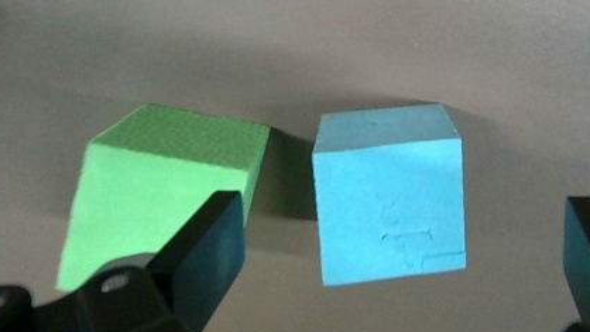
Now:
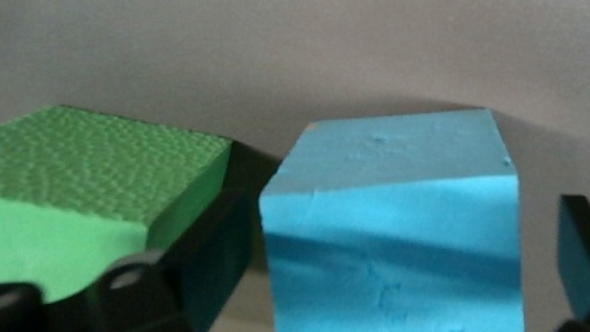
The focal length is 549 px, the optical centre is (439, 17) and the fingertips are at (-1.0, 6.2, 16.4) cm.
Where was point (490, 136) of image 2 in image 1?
[444, 119]
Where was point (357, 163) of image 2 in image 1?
[364, 136]
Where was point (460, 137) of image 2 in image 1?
[425, 120]
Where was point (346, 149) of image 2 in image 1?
[354, 128]
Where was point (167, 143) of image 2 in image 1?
[231, 128]
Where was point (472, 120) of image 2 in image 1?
[431, 110]
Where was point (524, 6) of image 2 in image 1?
[464, 36]
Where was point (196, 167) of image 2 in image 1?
[257, 142]
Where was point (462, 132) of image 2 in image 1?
[426, 117]
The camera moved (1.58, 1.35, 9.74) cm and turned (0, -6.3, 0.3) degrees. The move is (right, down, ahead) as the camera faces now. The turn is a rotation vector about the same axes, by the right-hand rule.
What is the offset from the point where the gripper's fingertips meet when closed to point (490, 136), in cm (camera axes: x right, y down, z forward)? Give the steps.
In image 1: (444, 119)
Lens distortion: small
With the camera's turn undone = (444, 119) rotated by (0, 6.3, -0.3) degrees = (505, 120)
Parallax in y = 120 - 136 = -16 px
Pixels from centre = 120 - 17 = 103 px
Depth = (focal length × move down - pixels from centre × move ahead) / parallax = (549 × 1.35 - 103 × 9.74) / (-16) = (741.15 - 1003.22) / (-16) = -262.07 / (-16) = 16.4 cm
Right of the camera = (x - centre x) × depth / focal length = (490 - 439) × 16.4 / 549 = 1.5 cm
Down from the camera = (y - centre y) × depth / focal length = (136 - 17) × 16.4 / 549 = 3.6 cm
From the fingertips = (right, down, depth) - fingertips = (1.5, 3.6, 16.4) - (-1.0, 6.2, 16.4) = (2.5, -2.6, 0.0) cm
Would the fingertips close on that exact spot? no
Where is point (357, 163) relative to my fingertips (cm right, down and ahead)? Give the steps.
In image 1: (364, 136)
Lens distortion: small
With the camera's turn undone = (364, 136) rotated by (0, 6.3, -0.3) degrees = (425, 135)
Parallax in x = 425 - 357 = 68 px
Pixels from centre = 425 - 439 = -14 px
Depth = (focal length × move right - pixels from centre × move ahead) / parallax = (549 × 1.58 - (-14) × 9.74) / 68 = (867.42 - (-136.36)) / 68 = 1003.78 / 68 = 14.8 cm
Right of the camera = (x - centre x) × depth / focal length = (357 - 439) × 14.8 / 549 = -2.2 cm
Down from the camera = (y - centre y) × depth / focal length = (163 - 17) × 14.8 / 549 = 3.9 cm
From the fingertips = (right, down, depth) - fingertips = (-2.2, 3.9, 14.8) - (-1.0, 6.2, 16.4) = (-1.2, -2.3, -1.6) cm
Would the fingertips close on that exact spot? no
